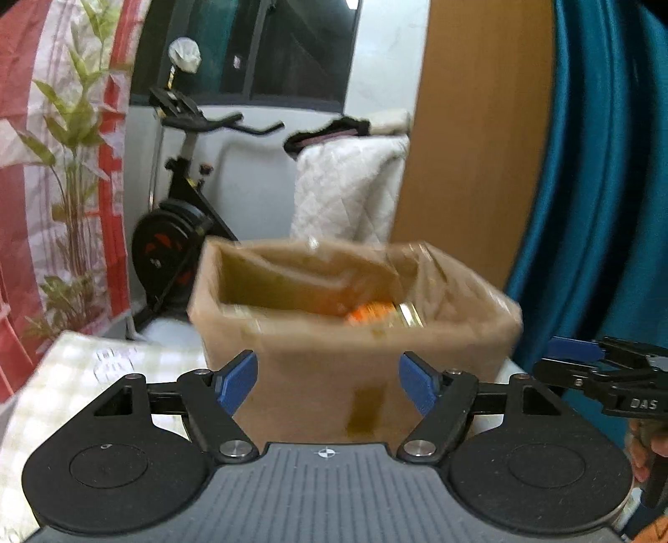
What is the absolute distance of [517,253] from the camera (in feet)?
2.13

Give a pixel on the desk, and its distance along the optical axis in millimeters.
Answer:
(84, 376), 356 millimeters

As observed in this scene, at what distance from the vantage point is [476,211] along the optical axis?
0.64 m

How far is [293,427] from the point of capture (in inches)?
8.92

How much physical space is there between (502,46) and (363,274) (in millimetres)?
621

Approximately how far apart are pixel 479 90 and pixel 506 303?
0.51 metres

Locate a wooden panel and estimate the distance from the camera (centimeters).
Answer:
(480, 146), 57.7 centimeters

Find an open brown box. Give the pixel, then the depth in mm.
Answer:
(334, 368), 207 mm

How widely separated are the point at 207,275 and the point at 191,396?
188 millimetres

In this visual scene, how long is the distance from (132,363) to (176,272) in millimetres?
864

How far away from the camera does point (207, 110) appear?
4.099 feet

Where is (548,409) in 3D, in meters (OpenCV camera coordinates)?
(0.062, 0.036, 0.069)

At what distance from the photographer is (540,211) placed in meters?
0.58

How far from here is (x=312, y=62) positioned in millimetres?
1192

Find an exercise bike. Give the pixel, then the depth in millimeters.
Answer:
(184, 217), 1095 millimeters

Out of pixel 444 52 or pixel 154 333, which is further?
pixel 154 333

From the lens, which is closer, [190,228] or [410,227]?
[410,227]

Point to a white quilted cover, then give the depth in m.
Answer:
(351, 184), 0.786 m

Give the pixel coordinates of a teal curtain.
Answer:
(606, 188)

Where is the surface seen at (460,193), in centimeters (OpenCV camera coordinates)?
(28.1, -19.6, 62.7)

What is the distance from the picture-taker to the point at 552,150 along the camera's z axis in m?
0.53

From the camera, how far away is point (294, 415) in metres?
0.22

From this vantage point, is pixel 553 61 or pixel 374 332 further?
pixel 553 61
